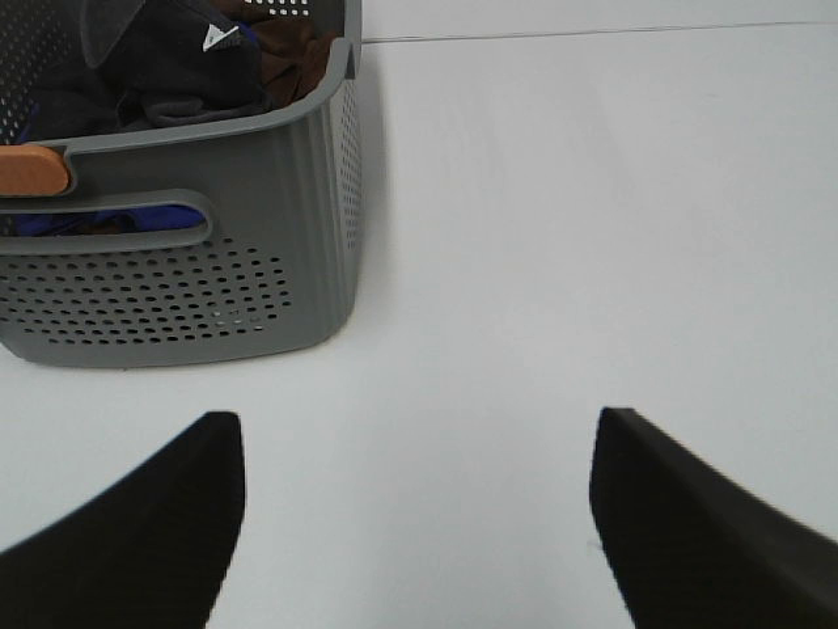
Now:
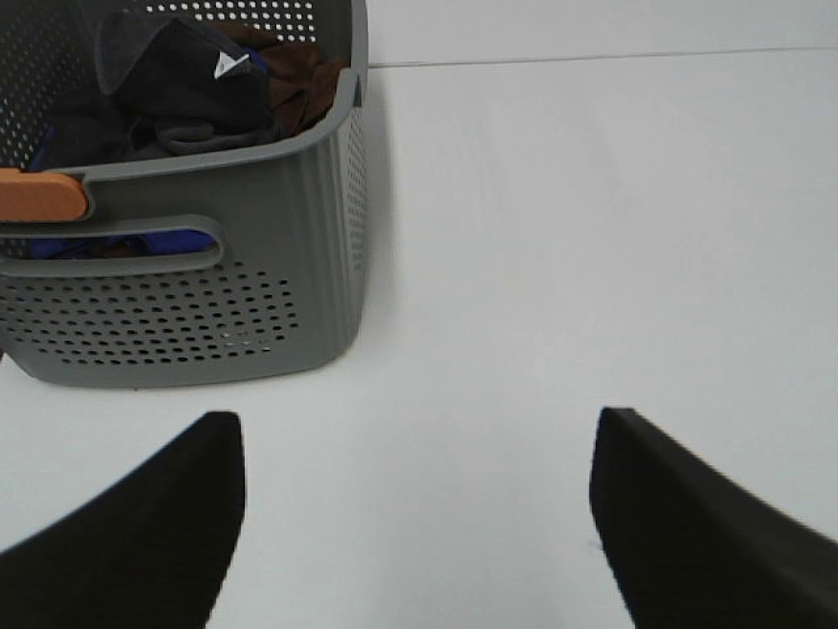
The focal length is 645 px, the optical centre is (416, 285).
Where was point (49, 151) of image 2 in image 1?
[34, 127]
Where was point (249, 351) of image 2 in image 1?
[240, 330]
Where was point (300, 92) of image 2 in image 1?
[292, 67]
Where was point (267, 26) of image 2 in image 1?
[259, 1]
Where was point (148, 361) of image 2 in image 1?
[137, 340]
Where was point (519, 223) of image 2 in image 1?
[516, 202]
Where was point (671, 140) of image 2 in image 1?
[670, 118]
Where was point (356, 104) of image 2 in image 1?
[349, 75]
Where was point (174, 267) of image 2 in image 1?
[162, 244]
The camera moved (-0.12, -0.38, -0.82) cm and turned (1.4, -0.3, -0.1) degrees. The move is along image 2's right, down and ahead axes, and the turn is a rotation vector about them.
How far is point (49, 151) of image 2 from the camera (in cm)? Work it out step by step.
In image 1: (34, 127)
Lens distortion: small
Corrected for the turn = (34, 127) rotated by (-1.4, 0.3, 0.1) degrees = (41, 143)
Parallax in x = 41 - 49 = -8 px, too small to triangulate
Depth ~ 47.1 cm
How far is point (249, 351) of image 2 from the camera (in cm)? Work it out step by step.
In image 1: (240, 330)
Lens distortion: small
Corrected for the turn = (240, 330) rotated by (-1.4, 0.3, 0.1) degrees = (243, 345)
Parallax in x = 243 - 249 = -6 px, too small to triangulate
Depth ~ 41.2 cm
